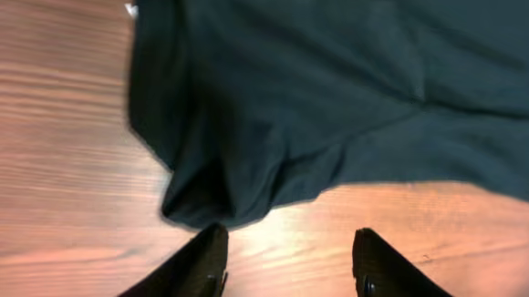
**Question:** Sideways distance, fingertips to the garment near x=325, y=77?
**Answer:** 2.5 cm right.

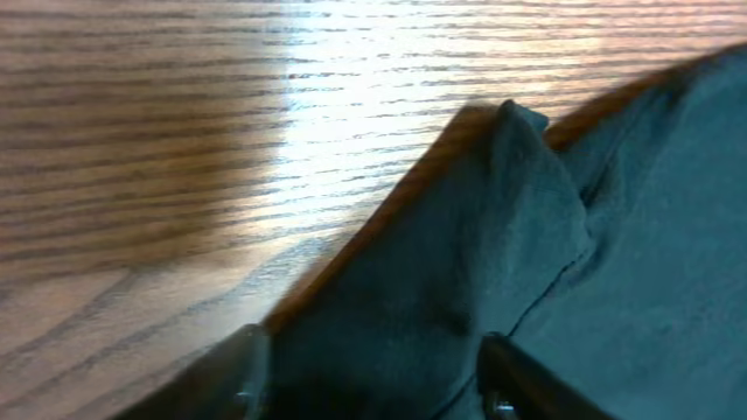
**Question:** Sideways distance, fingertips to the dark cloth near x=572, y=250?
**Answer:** 7.6 cm right.

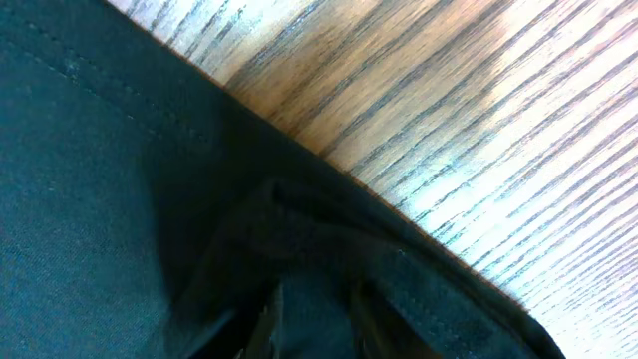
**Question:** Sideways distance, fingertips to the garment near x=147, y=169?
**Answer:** 4.2 cm left.

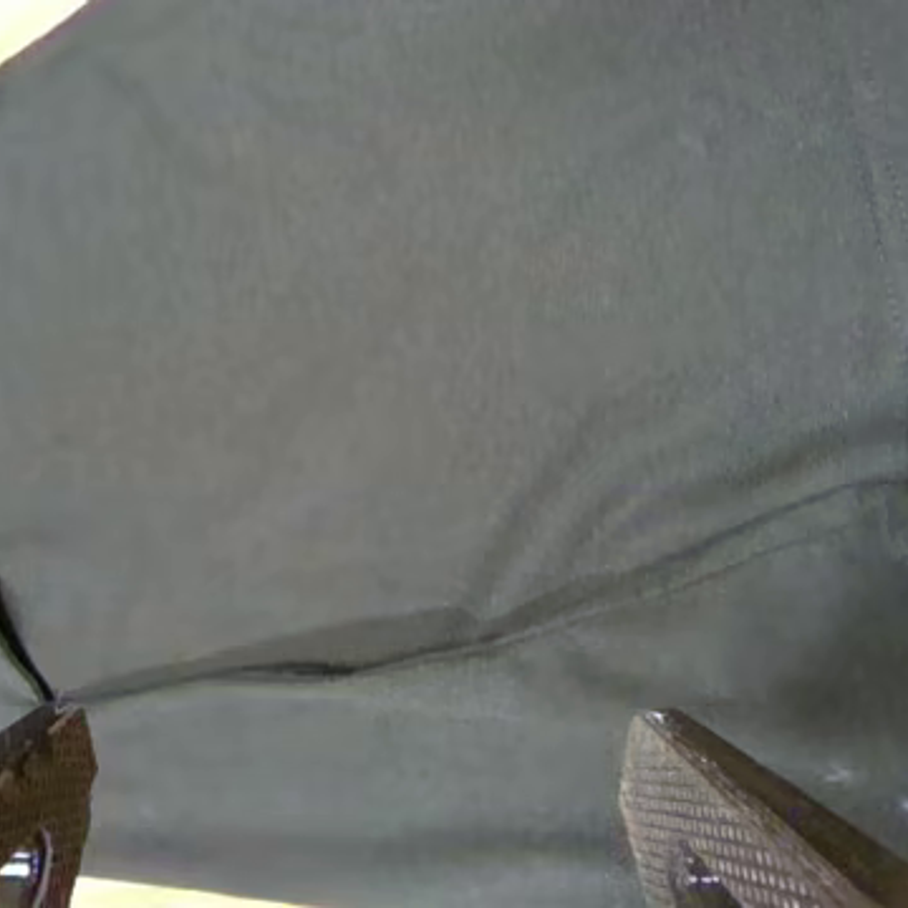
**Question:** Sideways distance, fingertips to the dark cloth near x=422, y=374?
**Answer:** 2.0 cm right.

